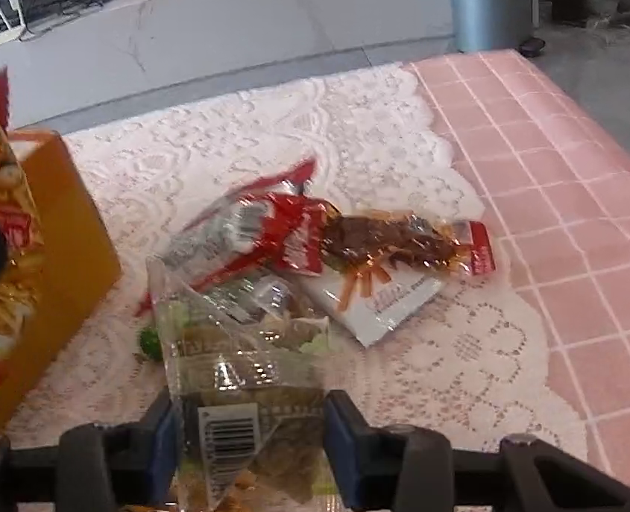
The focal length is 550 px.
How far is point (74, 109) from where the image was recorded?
168.8cm

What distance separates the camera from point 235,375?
134 mm

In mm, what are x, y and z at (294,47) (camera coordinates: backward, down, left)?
(-1646, -643, 55)

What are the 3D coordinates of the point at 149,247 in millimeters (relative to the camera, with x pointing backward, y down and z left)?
(-387, -6, 117)

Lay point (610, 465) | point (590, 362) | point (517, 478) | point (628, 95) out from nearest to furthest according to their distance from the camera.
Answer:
point (517, 478)
point (610, 465)
point (590, 362)
point (628, 95)

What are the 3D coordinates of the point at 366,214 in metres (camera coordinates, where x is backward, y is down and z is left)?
(-0.341, -0.025, -0.031)

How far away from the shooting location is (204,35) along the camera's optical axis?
5.224ft

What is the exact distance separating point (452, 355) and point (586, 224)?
0.141m

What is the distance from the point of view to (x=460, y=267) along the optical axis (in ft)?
1.047

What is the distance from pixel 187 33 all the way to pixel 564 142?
1.428m

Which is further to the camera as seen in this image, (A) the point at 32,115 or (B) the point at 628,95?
(A) the point at 32,115

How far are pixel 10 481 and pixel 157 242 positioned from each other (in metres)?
0.321

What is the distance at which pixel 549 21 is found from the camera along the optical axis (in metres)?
1.677

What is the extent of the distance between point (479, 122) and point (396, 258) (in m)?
0.196

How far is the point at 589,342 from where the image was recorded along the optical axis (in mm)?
271

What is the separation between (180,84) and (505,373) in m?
1.620

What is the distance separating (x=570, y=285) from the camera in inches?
11.91

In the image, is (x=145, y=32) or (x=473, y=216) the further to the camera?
(x=145, y=32)

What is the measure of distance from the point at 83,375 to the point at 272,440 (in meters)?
0.216

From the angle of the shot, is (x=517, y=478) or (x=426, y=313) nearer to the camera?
(x=517, y=478)

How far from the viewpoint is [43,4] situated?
5.376 ft

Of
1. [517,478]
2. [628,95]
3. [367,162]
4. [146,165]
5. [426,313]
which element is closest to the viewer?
[517,478]

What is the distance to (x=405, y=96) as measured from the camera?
501mm
